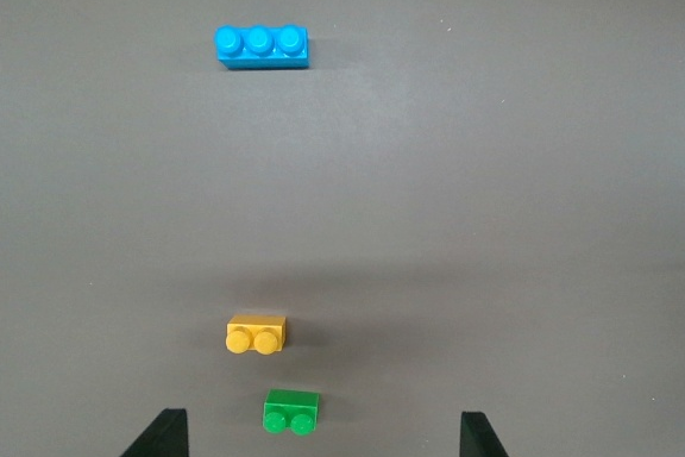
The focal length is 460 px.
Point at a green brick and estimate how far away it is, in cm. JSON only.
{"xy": [293, 411], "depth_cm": 53.8}
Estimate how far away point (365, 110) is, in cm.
53.2
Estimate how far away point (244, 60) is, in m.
0.488
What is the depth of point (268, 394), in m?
0.581
